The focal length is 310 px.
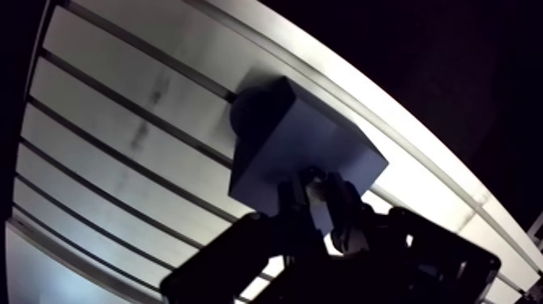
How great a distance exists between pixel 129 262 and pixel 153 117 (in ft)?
0.59

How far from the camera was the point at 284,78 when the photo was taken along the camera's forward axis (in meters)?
0.23

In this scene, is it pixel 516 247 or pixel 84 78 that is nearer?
pixel 84 78

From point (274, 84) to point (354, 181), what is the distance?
9.7 centimetres

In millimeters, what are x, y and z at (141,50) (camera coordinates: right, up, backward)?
(-94, 83, -223)

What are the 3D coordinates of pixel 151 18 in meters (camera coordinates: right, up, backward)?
(-0.083, 0.105, -0.211)

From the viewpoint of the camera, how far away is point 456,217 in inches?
11.46

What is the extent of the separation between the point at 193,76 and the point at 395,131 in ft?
0.58

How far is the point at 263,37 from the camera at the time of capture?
8.82 inches

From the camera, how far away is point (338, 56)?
22.4 cm

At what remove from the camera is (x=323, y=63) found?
227 mm

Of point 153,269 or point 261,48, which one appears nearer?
point 261,48

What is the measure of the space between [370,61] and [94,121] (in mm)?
242

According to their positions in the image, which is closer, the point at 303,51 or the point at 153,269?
the point at 303,51

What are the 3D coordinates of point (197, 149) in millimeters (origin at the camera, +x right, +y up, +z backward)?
(-53, 5, -260)

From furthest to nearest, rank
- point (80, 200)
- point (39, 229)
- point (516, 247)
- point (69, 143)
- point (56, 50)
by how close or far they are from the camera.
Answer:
point (516, 247)
point (39, 229)
point (80, 200)
point (69, 143)
point (56, 50)

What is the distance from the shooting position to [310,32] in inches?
8.68

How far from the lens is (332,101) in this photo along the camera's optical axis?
9.46 inches

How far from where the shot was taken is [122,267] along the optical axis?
12.65 inches

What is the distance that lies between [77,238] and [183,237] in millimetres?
135

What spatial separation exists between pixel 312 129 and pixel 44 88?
24.0 centimetres

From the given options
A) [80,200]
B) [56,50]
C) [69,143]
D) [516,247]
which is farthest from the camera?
[516,247]

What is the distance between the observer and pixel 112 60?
0.22 metres
